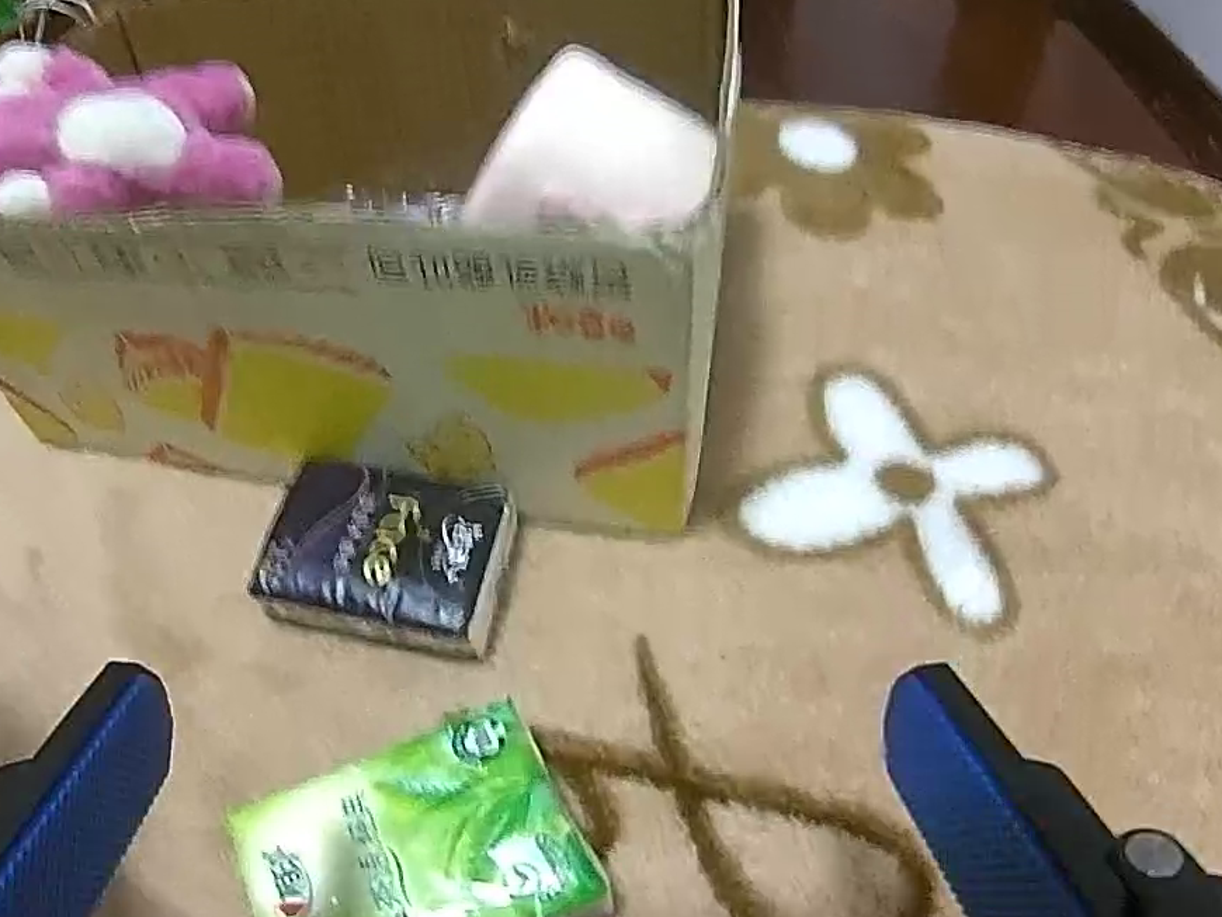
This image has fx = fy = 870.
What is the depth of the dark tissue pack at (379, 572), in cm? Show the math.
Physical size ~ 4.8 cm
Endpoints: (367, 639), (399, 471)
Apparent size = sqrt((399 - 367)**2 + (639 - 471)**2) = 171 px
Depth = focal length * physical size / apparent size = 870 * 4.8 / 171 = 24.4 cm
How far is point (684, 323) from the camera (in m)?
0.18
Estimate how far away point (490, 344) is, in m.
0.20
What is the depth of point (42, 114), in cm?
21.5
